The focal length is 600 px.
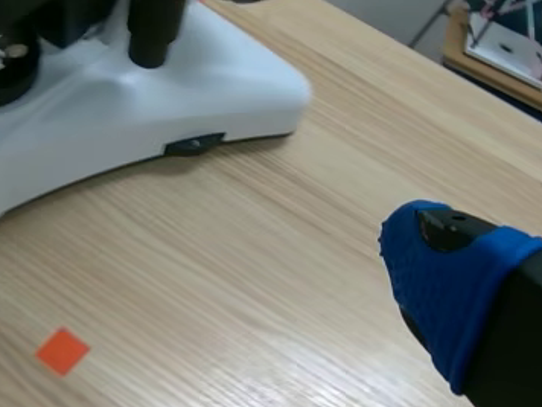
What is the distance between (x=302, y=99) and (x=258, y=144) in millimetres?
44

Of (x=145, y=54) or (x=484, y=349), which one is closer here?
(x=484, y=349)

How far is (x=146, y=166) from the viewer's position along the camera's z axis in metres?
0.37

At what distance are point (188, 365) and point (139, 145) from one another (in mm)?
127

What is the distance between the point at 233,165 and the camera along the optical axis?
1.301 ft

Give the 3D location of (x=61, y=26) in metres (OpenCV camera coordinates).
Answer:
(-0.103, -0.087, 0.285)

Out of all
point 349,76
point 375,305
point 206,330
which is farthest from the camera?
point 349,76

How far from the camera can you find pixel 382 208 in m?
0.42

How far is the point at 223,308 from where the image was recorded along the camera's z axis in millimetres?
331

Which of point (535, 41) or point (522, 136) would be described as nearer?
point (522, 136)

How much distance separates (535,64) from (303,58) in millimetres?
821

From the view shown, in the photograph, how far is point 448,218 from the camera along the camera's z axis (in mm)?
106

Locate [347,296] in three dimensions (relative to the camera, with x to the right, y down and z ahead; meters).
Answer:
(0.045, 0.056, 0.365)

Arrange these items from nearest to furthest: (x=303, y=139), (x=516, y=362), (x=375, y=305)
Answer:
(x=516, y=362) → (x=375, y=305) → (x=303, y=139)

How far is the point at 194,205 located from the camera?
36.7cm

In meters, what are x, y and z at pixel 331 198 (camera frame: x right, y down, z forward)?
(0.039, -0.003, 0.407)

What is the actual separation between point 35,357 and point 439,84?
39.9cm

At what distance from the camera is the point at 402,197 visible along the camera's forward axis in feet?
1.41

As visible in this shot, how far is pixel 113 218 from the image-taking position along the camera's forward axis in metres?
0.34

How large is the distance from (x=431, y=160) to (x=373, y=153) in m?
0.05

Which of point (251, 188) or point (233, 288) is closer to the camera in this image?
point (233, 288)

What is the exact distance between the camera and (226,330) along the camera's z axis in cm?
32.4

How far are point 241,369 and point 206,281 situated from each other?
5.4 cm
